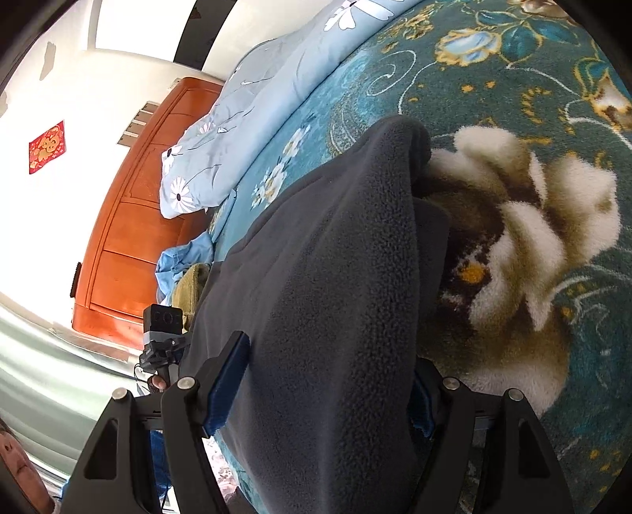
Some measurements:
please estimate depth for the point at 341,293 90 mm.
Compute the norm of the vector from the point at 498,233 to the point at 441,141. 75 mm.
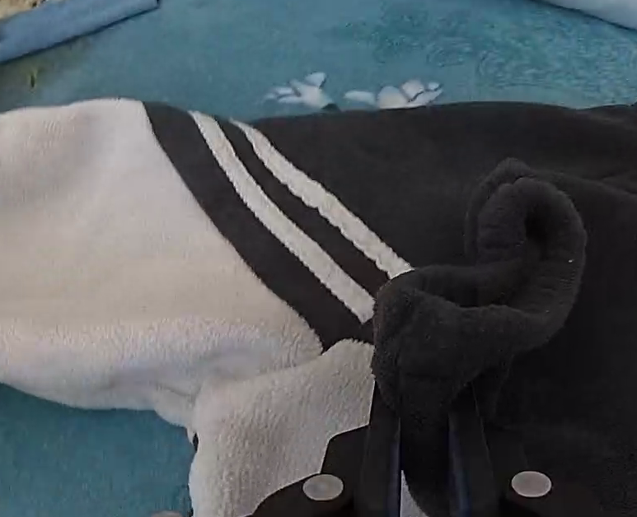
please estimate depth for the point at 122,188 210 mm.
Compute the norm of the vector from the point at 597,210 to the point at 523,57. 165 mm.
